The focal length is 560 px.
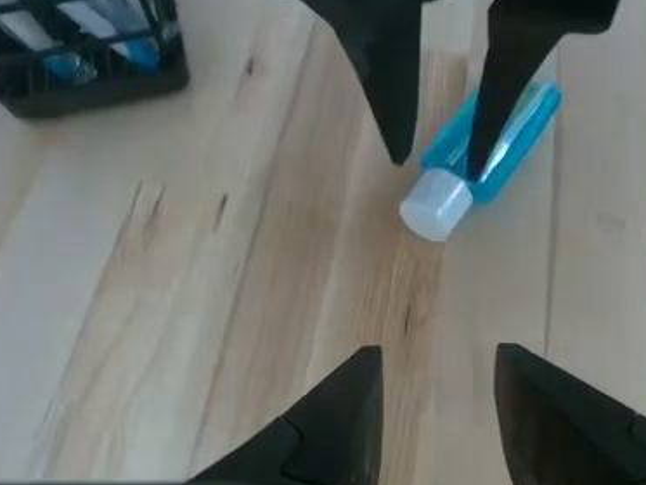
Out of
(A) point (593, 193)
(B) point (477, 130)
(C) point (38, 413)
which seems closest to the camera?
(B) point (477, 130)

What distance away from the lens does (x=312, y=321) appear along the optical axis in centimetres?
21.8

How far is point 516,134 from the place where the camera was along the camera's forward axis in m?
0.230

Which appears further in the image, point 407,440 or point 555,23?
point 407,440

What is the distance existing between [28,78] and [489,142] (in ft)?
0.640

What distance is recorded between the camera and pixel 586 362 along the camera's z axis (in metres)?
0.203

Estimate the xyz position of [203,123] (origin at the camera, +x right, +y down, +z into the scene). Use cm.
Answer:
(-5.2, -5.3, 26.3)

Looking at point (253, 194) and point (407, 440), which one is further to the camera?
point (253, 194)

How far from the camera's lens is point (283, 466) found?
0.199 ft

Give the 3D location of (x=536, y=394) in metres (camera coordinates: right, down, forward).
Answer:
(0.032, 0.022, 0.079)

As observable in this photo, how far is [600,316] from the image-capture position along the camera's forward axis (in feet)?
0.691

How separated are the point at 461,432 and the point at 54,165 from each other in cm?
20.2

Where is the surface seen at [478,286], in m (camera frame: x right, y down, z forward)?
(0.063, 0.018, 0.220)

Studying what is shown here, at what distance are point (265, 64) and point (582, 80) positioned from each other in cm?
15.4

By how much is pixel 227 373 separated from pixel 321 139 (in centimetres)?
11.0

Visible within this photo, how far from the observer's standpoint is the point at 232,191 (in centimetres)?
24.6

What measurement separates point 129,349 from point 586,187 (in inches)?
7.86

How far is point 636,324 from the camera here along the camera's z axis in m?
0.208

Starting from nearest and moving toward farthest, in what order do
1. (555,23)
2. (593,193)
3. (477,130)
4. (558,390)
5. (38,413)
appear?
(558,390) < (555,23) < (477,130) < (38,413) < (593,193)

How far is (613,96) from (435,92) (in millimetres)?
87

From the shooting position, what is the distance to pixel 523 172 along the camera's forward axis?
24.2cm

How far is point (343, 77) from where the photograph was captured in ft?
0.891

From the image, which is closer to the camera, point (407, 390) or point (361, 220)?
point (407, 390)
